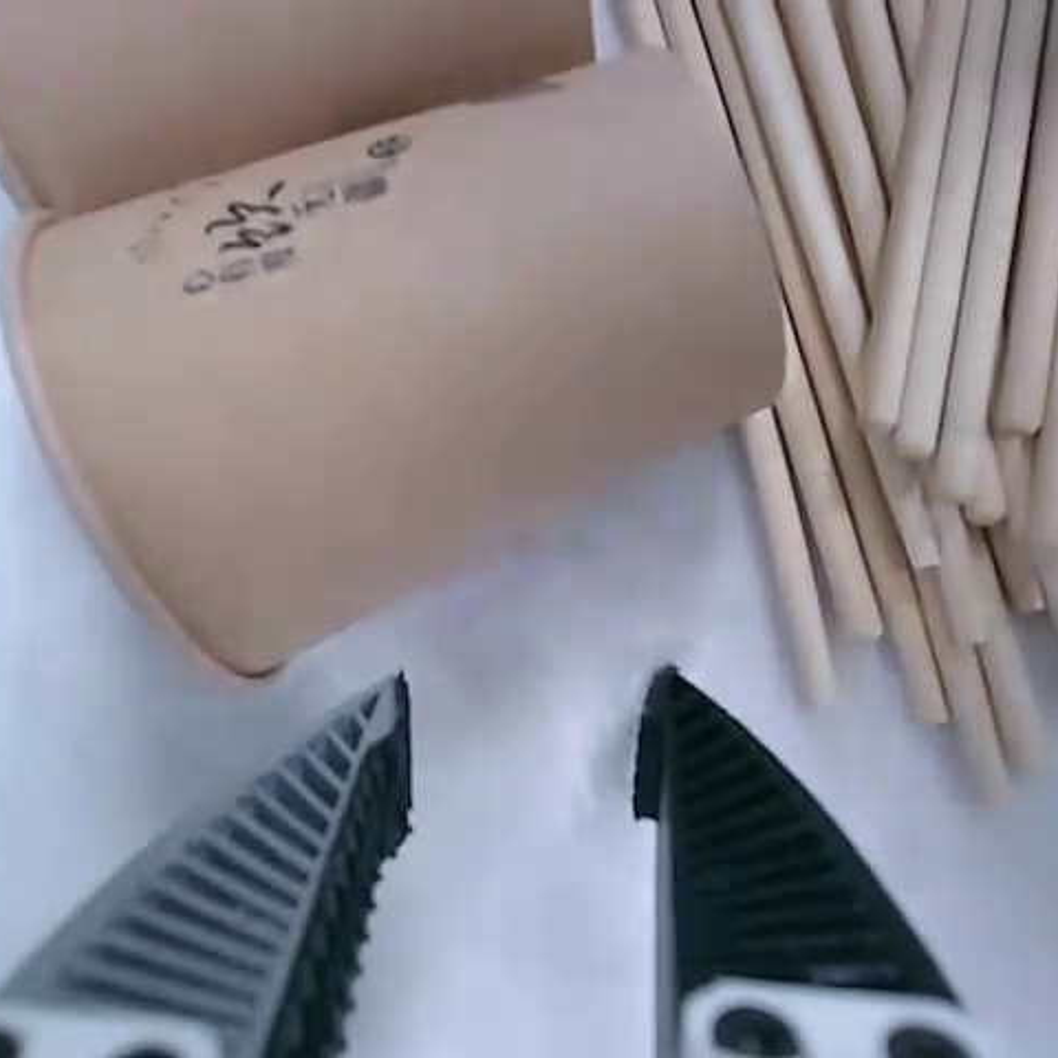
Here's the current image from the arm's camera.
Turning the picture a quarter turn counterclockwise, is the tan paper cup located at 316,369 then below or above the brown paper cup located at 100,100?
Above.
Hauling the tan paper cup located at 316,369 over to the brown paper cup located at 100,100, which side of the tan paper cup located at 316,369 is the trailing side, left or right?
Right.
